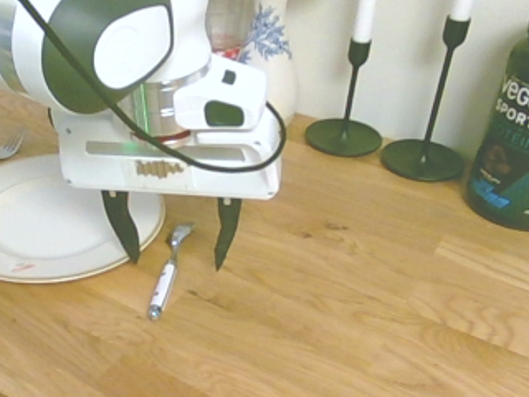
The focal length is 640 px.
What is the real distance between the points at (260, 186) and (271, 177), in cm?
1.5
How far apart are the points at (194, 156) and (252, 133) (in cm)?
6.1
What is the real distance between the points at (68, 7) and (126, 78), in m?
0.058
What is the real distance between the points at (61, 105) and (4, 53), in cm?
4.7
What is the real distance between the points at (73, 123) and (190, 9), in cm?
15.2
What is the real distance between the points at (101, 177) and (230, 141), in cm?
12.9
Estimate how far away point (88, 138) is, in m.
0.565
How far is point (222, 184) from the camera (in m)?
0.561
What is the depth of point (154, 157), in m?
0.560
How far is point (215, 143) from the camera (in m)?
0.538
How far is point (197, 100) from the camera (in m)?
0.493
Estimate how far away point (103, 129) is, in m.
0.552
